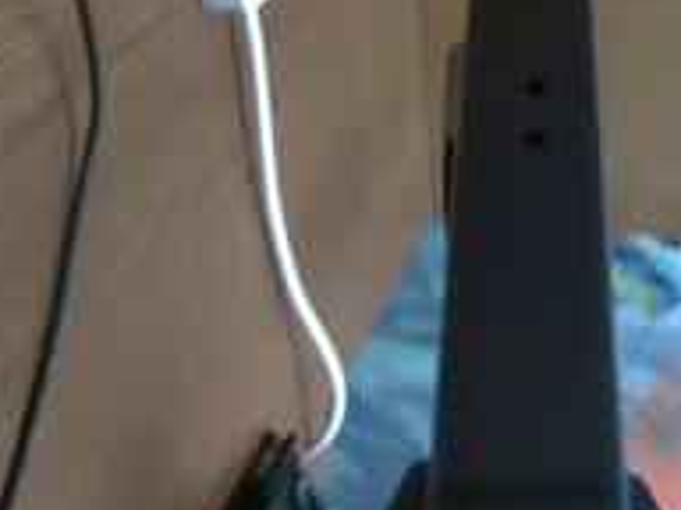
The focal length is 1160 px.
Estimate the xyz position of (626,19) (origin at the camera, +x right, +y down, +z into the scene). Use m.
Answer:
(0.246, -0.203, 0.962)

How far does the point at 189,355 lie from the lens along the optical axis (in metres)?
0.657

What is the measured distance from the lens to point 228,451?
0.715 m

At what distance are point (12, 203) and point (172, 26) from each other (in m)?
0.149

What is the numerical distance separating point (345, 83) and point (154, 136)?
0.939 feet

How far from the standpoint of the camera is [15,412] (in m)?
0.511

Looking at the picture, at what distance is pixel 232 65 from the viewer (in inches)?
26.34

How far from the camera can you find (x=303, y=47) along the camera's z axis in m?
0.766

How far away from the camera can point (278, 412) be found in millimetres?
782

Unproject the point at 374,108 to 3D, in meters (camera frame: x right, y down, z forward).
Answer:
(0.028, -0.118, 0.924)

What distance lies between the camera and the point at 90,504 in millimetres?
573

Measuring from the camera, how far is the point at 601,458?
74 millimetres

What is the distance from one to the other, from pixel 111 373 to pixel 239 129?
17.5 cm

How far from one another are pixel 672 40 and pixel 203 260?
0.501 metres

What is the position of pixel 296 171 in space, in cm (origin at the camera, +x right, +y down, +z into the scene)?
(-2.7, -5.6, 77.9)

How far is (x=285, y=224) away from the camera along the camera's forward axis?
2.516 ft
